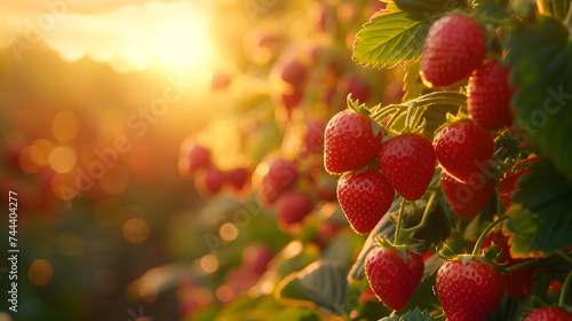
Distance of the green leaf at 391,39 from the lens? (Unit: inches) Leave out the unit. 18.4
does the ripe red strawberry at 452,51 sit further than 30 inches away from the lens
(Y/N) N
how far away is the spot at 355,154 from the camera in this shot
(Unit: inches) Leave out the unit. 18.2
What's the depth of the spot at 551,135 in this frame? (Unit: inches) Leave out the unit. 14.8
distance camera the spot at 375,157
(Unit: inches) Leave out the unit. 18.6
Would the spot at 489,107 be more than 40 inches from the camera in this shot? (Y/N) N
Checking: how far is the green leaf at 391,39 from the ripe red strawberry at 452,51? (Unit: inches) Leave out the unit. 2.9
